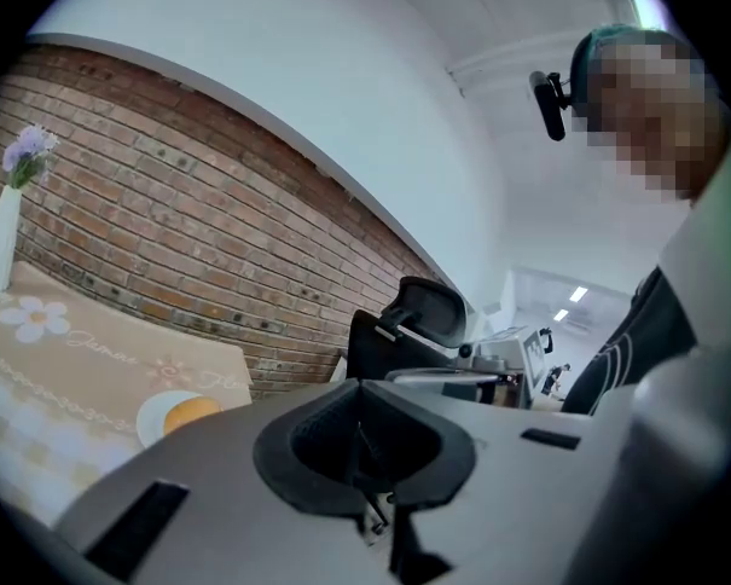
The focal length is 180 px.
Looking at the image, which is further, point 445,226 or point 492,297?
point 492,297

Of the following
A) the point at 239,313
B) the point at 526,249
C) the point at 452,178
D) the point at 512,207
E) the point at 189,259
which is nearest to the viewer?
the point at 189,259

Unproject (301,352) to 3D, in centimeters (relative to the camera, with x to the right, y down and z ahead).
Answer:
(-30.6, 28.9, 82.5)

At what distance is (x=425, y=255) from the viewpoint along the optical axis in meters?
1.078

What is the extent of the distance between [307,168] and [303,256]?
0.361 m

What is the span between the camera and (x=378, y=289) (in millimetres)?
1045

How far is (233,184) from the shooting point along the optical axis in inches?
18.90

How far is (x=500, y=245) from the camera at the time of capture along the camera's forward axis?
215.1 cm

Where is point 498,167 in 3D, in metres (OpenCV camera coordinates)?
(1.569, -1.455, 1.620)

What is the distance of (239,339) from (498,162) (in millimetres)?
2856

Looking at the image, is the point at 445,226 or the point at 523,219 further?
the point at 523,219

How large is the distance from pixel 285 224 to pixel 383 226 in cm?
51.7

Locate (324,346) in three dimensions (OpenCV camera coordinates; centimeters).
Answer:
(-21.0, 27.7, 90.3)

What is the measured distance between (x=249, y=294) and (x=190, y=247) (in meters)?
0.268

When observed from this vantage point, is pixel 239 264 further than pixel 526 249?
No

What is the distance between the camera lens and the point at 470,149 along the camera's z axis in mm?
1131

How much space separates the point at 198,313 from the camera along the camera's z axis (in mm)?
507

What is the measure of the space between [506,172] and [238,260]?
2940 millimetres

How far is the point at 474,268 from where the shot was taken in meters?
1.607

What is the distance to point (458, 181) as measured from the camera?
1097mm

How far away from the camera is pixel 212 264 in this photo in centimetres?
50.5

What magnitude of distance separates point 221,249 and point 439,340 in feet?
2.564

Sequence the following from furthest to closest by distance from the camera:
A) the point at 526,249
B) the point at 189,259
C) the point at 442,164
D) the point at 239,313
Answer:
the point at 526,249 > the point at 442,164 > the point at 239,313 > the point at 189,259
